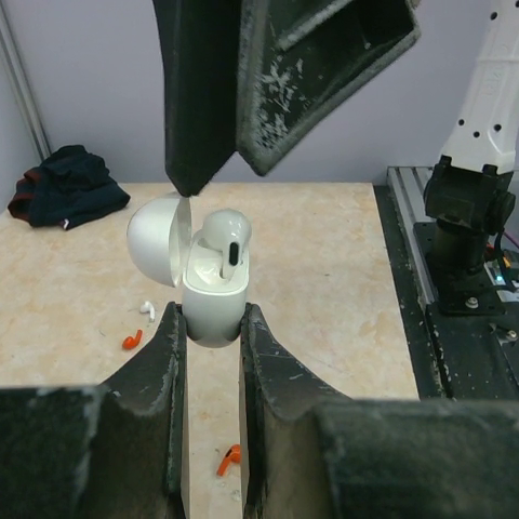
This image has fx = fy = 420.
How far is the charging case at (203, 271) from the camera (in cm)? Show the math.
Real size ≈ 4.6 cm
Opposite edges: (151, 201), (240, 322)
Size in pixels = √((240 - 151)² + (322 - 201)²) = 150 px
Depth = focal length · real size / size in pixels = 420 · 4.6 / 150 = 12.9 cm
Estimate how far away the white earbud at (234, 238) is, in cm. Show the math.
Real size ≈ 1.4 cm
Opposite edges: (213, 249), (251, 230)
Size in pixels = √((251 - 213)² + (249 - 230)²) = 42 px
Depth = focal length · real size / size in pixels = 420 · 1.4 / 42 = 14.0 cm
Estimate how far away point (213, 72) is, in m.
0.141
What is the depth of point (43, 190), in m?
0.780
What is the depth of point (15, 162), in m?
0.865
